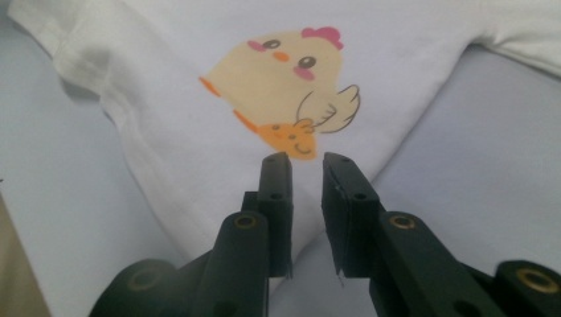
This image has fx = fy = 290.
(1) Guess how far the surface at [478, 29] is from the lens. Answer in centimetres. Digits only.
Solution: 18.7
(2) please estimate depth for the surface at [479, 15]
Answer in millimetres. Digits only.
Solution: 197
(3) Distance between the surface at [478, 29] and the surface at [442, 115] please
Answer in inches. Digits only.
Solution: 3.0
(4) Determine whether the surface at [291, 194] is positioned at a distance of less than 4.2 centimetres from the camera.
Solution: no
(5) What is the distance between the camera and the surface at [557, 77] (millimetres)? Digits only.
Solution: 170
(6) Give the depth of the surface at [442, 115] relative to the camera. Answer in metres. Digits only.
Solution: 0.160
